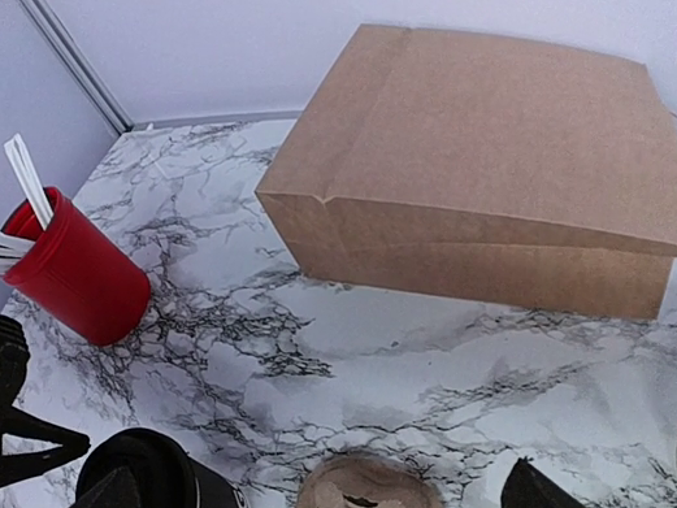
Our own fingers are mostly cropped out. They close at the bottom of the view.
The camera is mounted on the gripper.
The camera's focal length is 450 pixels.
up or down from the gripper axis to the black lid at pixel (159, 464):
down
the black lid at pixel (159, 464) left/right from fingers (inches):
left 4
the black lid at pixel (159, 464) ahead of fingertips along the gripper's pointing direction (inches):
4
